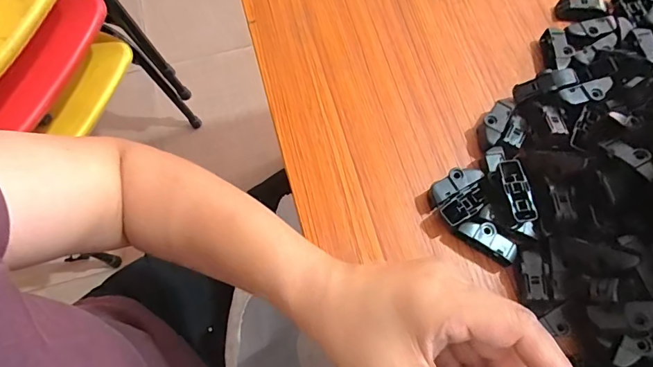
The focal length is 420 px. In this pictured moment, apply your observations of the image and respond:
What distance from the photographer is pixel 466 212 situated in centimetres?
31.6

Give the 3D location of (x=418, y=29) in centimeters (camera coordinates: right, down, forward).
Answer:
(8.9, -14.9, 41.1)

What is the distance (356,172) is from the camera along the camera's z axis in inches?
13.71

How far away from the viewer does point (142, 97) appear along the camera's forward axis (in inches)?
44.83

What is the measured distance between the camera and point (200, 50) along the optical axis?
3.795 ft

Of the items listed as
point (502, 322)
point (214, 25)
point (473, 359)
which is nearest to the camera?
point (502, 322)

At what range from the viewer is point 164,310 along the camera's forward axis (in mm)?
514

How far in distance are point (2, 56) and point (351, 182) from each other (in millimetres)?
482

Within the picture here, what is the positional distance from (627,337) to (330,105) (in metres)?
0.271

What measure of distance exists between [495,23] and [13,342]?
43.6 cm

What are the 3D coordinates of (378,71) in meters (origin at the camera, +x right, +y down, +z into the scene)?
(0.048, -0.102, 0.387)

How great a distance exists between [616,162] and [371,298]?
0.718 feet

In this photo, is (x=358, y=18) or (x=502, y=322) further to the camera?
(x=358, y=18)

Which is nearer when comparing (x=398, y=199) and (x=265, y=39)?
(x=398, y=199)

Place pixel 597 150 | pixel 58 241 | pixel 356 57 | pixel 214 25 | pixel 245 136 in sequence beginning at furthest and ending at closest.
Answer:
pixel 214 25 → pixel 245 136 → pixel 356 57 → pixel 597 150 → pixel 58 241

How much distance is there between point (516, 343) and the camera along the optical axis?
0.570 ft

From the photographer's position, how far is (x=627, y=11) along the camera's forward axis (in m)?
0.388

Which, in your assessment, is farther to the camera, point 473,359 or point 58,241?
point 58,241

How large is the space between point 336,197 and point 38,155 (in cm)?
20.2

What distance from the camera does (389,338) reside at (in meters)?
0.189

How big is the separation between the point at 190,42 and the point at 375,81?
94.6cm

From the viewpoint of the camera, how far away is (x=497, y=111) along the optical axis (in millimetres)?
351

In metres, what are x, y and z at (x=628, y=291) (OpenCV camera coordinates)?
(0.191, 0.068, 0.269)
